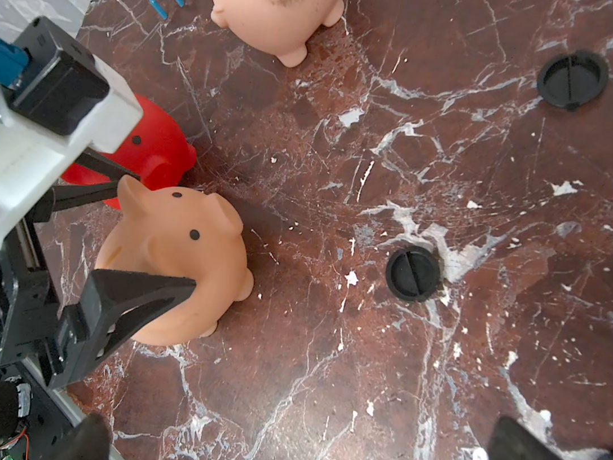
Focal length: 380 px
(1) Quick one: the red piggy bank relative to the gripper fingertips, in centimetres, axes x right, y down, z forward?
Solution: (-12.5, -10.3, 24.4)
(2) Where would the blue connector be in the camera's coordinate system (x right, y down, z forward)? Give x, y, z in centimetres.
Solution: (-11.3, -5.5, 14.6)
